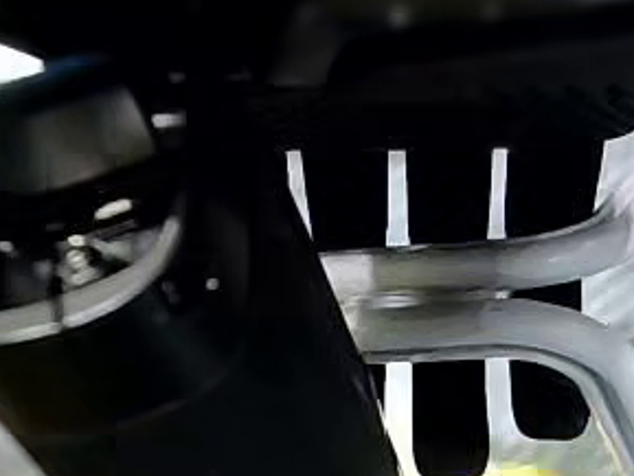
Give the depth of pixel (398, 268) relative to the camera. [inches] A rough figure will do. Return JSON.
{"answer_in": 4}
Distance of pixel (534, 240) relative to pixel (97, 472), in inches? A rough figure will do. Return JSON.
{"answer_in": 3}
Is the separation between pixel (240, 297) and the camera under 1.4 inches? Return JSON.
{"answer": false}
What's the depth to pixel (534, 240), in inches? A rough figure will do. Return JSON.
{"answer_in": 4}
Between pixel (398, 268) and pixel (156, 472), how far is it, in inches? A rough figure will do. Return JSON.
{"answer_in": 2}
